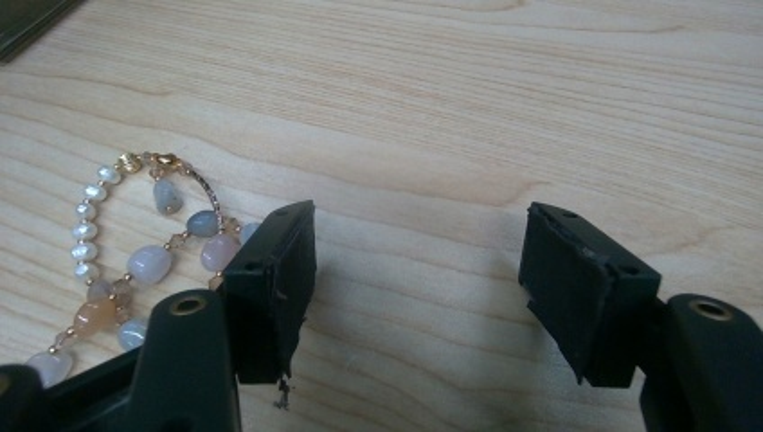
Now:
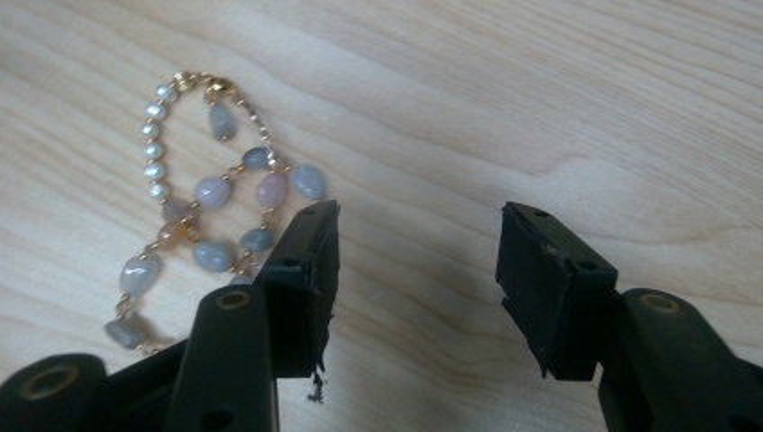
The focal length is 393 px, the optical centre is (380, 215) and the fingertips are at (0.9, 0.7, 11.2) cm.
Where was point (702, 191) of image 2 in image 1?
[672, 200]
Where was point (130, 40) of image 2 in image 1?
[78, 136]
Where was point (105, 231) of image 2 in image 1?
[11, 331]
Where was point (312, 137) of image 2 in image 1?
[264, 199]
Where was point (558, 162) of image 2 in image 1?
[522, 192]
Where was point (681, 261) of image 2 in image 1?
[681, 269]
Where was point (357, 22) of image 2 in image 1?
[304, 100]
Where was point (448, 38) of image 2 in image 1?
[392, 103]
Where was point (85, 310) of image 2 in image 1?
out of view
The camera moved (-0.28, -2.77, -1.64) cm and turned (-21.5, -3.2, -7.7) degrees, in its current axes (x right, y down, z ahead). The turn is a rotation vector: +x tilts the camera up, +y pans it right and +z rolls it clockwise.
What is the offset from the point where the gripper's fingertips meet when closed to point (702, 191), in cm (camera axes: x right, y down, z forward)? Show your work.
Same point in image 1: (672, 200)
Lens distortion: small
Corrected for the turn = (672, 200) rotated by (21.5, 3.2, 7.7) degrees = (740, 87)
Shift in y = 87 - 191 = -104 px
Pixels from centre = 87 - 215 = -128 px
Depth = (focal length * move down - pixels from centre * move ahead) / shift = (393 * (-2.77) - (-128) * (-1.64)) / (-104) = (-1088.61 - 209.92) / (-104) = -1298.53 / (-104) = 12.5 cm
Right of the camera ≈ 10.4 cm
Down from the camera ≈ -0.8 cm
Offset = (right, down, depth) - fingertips = (10.4, -0.8, 12.5) - (0.9, 0.7, 11.2) = (9.5, -1.5, 1.3) cm
Between the fingers? no
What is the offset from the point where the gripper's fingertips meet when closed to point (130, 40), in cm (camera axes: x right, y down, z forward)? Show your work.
Same point in image 1: (78, 136)
Lens distortion: small
Corrected for the turn = (78, 136) rotated by (21.5, 3.2, 7.7) degrees = (86, -78)
Shift in y = -78 - 40 = -118 px
Pixels from centre = -78 - 215 = -293 px
Depth = (focal length * move down - pixels from centre * move ahead) / shift = (393 * (-2.77) - (-293) * (-1.64)) / (-118) = (-1088.61 - 480.52) / (-118) = -1569.13 / (-118) = 13.3 cm
Right of the camera ≈ -8.6 cm
Down from the camera ≈ -6.0 cm
Offset = (right, down, depth) - fingertips = (-8.6, -6.0, 13.3) - (0.9, 0.7, 11.2) = (-9.5, -6.7, 2.1) cm
Between the fingers? no
